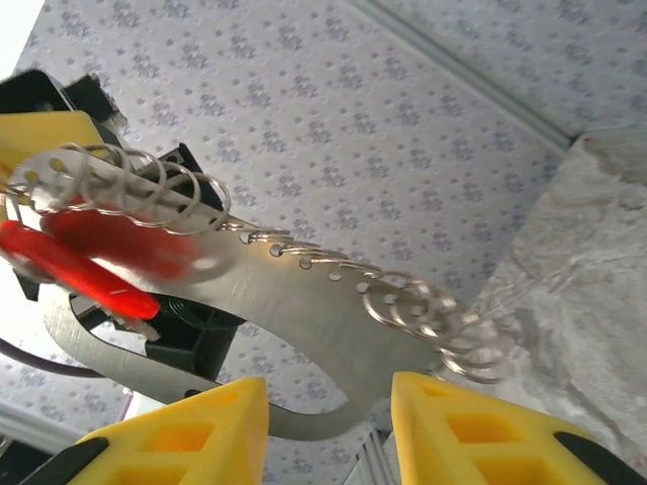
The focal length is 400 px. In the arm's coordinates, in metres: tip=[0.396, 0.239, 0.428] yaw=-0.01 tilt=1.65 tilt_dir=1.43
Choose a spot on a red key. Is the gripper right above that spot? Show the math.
Red key: at (66, 265)
Going straight down, the gripper lands: right of the picture
Offset right in the picture ≈ -0.029 m
Offset up in the picture ≈ 0.038 m
Picture right, in the arm's axes = (cos(yaw), sin(yaw)) = (cos(-0.01), sin(-0.01)) = (1.000, -0.010)
Picture up, in the arm's axes = (-sin(yaw), cos(yaw)) = (0.010, 1.000)
Move = offset right × picture right + offset up × picture up = -0.029 × (1.000, -0.010) + 0.038 × (0.010, 1.000) = (-0.029, 0.038) m
Target = tip + move = (0.396, 0.239) + (-0.029, 0.038) = (0.367, 0.277) m
Distance to move = √((-0.029)² + 0.038²) = 0.048 m
Lined up (within 0.02 m)? 0.048 ≥ 0.02, so no
